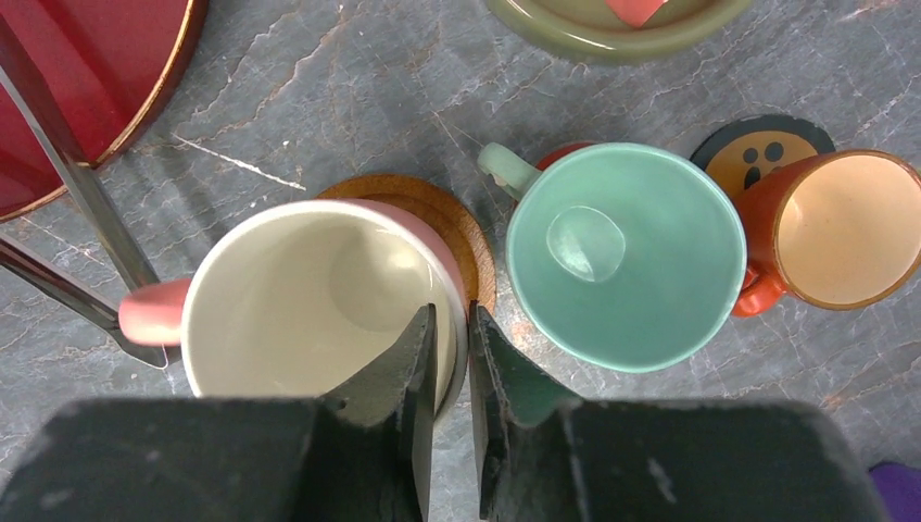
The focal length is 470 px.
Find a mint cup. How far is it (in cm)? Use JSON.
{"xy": [630, 255], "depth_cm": 23.8}
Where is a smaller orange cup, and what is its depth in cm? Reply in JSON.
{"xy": [842, 228], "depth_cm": 19.0}
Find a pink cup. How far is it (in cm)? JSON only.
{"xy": [314, 294], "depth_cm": 19.0}
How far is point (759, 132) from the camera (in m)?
0.234
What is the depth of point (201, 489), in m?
0.031
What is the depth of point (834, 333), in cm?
25.5
